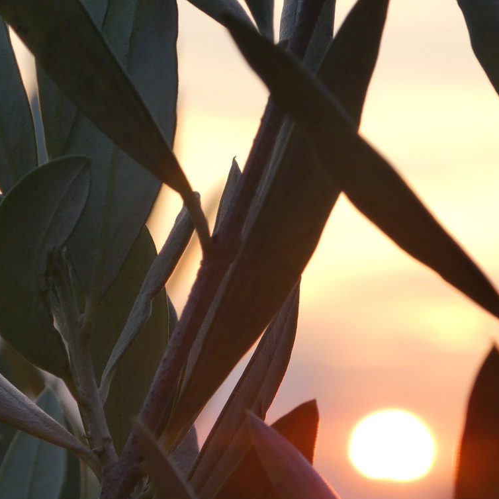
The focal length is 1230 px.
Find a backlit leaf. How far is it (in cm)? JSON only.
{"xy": [32, 259], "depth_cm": 16.9}
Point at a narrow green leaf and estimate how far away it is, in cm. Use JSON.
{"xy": [376, 183], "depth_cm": 14.0}
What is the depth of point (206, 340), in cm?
16.7
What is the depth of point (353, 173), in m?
0.141
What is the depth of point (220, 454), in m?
0.185
